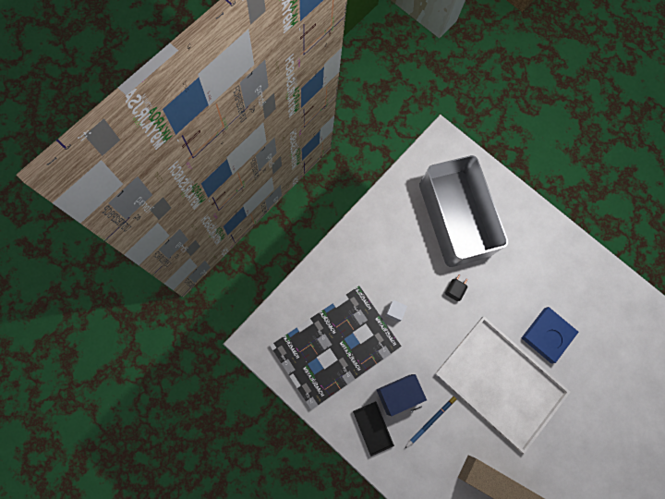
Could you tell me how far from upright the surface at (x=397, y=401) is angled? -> 90°
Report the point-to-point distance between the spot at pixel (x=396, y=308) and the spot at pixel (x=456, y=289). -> 142 mm
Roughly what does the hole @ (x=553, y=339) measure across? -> 41 mm
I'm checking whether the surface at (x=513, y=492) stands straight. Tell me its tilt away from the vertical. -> 90°
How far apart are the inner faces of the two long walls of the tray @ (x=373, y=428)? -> 46 mm
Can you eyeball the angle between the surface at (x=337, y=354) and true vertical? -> 90°
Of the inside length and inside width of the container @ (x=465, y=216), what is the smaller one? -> 113 mm
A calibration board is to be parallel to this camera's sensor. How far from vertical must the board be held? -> 75°
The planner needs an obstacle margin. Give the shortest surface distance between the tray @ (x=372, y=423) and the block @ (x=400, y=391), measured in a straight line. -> 11 mm
